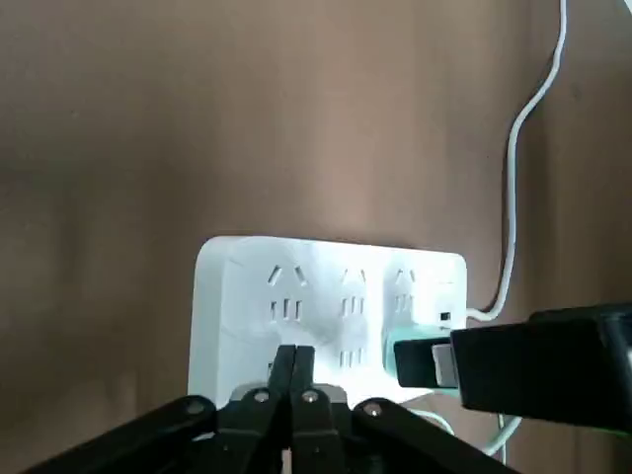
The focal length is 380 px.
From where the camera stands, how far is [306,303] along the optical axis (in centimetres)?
16.5

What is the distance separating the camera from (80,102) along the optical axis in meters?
0.137

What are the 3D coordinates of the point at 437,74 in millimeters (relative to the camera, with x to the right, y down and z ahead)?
(93, -131, 296)

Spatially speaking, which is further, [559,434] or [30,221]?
[559,434]

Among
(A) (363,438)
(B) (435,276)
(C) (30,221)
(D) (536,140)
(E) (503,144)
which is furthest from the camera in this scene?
(D) (536,140)

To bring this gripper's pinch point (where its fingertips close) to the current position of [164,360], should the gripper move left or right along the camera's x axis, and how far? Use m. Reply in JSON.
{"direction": "left", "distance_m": 0.054}

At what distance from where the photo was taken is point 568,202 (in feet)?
1.650

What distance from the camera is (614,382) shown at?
4.44 inches

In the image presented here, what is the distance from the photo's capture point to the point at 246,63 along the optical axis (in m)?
0.183

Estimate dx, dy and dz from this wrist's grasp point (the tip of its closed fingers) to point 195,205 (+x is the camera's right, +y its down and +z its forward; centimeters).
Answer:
(-4.5, -6.6, 0.9)

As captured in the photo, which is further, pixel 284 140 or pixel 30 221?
pixel 284 140

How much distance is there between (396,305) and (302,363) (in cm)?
8.7

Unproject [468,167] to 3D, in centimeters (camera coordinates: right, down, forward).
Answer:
(12.8, -6.4, 32.5)

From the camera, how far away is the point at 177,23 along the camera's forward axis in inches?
6.33

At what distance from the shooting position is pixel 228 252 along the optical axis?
0.143 meters

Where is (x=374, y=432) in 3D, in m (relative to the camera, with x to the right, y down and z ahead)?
(0.014, 0.048, 0.096)

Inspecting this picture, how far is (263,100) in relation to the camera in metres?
0.189

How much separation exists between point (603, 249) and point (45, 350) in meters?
0.742

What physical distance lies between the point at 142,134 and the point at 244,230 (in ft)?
0.194

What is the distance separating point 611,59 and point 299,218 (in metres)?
0.787

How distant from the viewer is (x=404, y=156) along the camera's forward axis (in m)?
0.265

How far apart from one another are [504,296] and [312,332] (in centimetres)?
26.1

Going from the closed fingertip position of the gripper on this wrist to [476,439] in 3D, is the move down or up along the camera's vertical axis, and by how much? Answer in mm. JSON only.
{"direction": "down", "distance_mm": 119}

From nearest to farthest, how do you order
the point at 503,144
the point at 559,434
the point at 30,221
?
1. the point at 30,221
2. the point at 503,144
3. the point at 559,434

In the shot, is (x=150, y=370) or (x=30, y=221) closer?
(x=30, y=221)

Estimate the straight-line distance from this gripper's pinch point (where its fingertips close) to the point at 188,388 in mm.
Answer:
47

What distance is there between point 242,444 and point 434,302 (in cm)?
17.3
